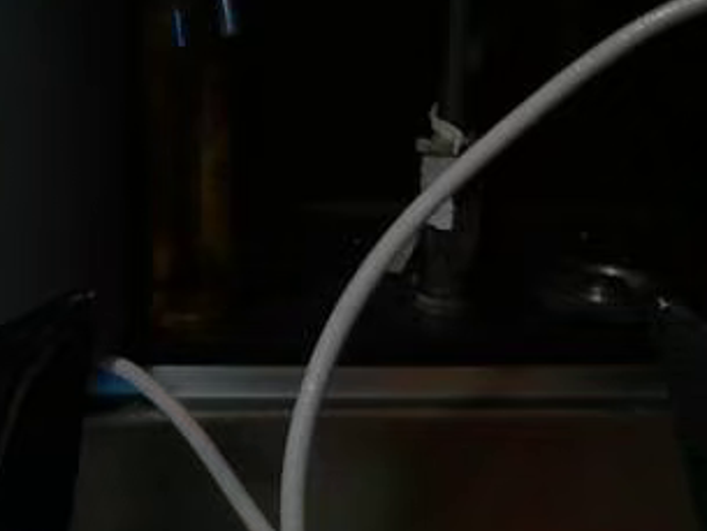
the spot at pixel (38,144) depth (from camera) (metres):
0.45
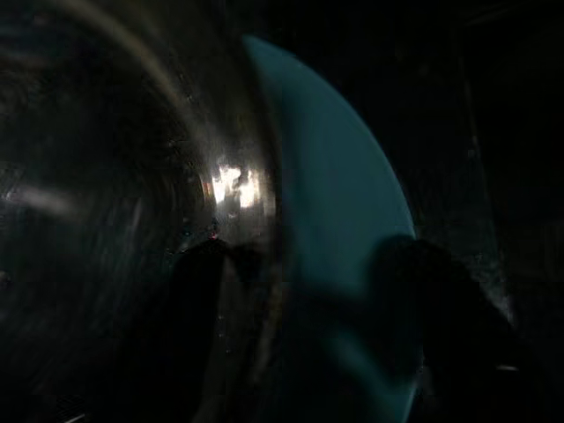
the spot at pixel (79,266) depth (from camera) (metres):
0.11
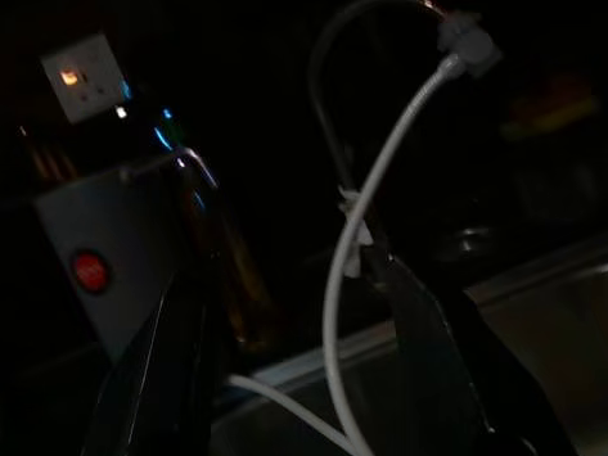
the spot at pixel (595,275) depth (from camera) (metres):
0.51
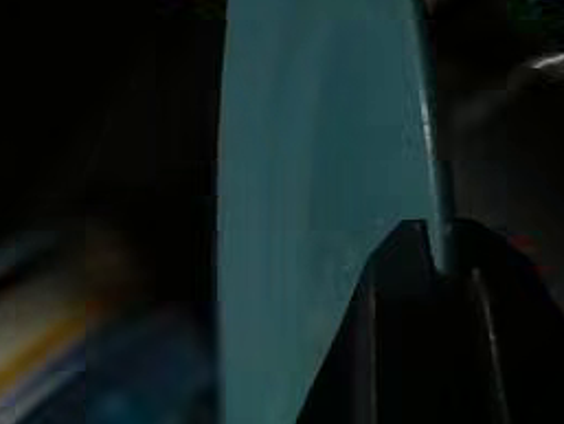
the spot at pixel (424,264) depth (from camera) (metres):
0.09
